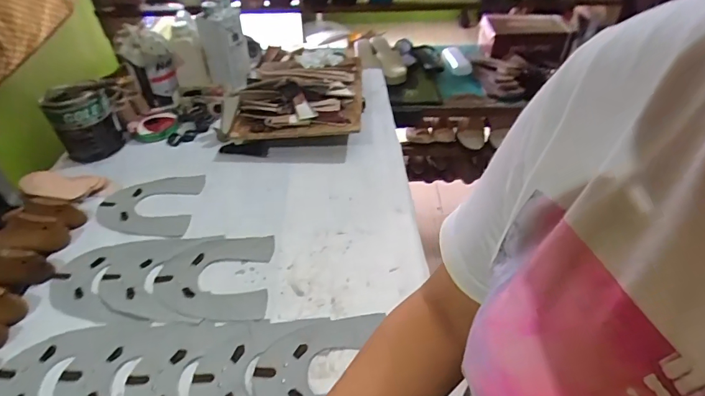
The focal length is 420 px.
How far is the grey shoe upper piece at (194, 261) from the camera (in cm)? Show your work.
Opposite edges: (153, 290), (267, 290)
Real span ≈ 16.6 cm
Apparent span = 267 - 153 = 114 px
Distance = focal length · real span / apparent span = 420 · 16.6 / 114 = 61.2 cm
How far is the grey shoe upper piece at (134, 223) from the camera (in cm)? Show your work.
Opposite edges: (97, 219), (205, 175)
Real span ≈ 20.3 cm
Apparent span = √((205 - 97)² + (219 - 175)²) = 117 px
Distance = focal length · real span / apparent span = 420 · 20.3 / 117 = 72.9 cm
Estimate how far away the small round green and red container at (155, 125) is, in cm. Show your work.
Opposite edges: (134, 132), (178, 122)
Real span ≈ 9.8 cm
Apparent span = √((178 - 134)² + (132 - 122)²) = 45 px
Distance = focal length · real span / apparent span = 420 · 9.8 / 45 = 91.5 cm
